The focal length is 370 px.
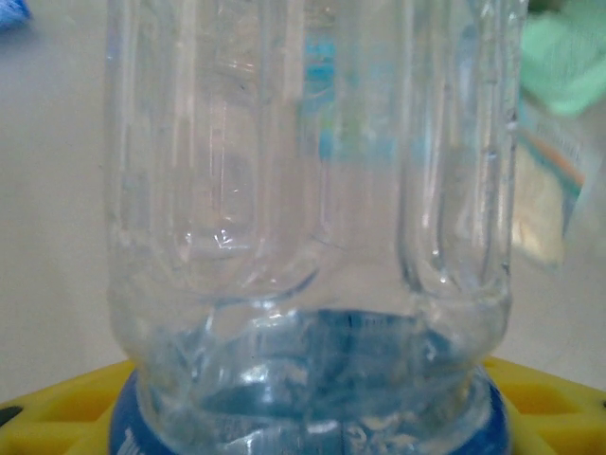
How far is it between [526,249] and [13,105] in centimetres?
33.0

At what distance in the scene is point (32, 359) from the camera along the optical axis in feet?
0.56

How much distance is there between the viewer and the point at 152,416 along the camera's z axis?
7.1 cm

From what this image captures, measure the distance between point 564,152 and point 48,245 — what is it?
14.17 inches

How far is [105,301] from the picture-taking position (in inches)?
7.37

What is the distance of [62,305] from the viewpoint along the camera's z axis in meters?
0.18

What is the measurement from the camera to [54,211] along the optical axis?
7.78 inches

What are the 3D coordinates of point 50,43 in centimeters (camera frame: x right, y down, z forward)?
(-16.0, -11.7, 23.4)

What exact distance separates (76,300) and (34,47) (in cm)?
16.4

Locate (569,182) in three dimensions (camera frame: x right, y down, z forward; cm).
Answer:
(20.2, -3.4, 27.9)

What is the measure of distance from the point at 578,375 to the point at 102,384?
0.870 ft

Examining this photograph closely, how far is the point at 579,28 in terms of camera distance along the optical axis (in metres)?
0.25

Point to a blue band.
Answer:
(129,432)

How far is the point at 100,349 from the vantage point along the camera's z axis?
0.588ft

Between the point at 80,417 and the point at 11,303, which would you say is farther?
the point at 11,303

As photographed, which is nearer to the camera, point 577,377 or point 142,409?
point 142,409

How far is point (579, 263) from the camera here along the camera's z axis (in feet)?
0.84
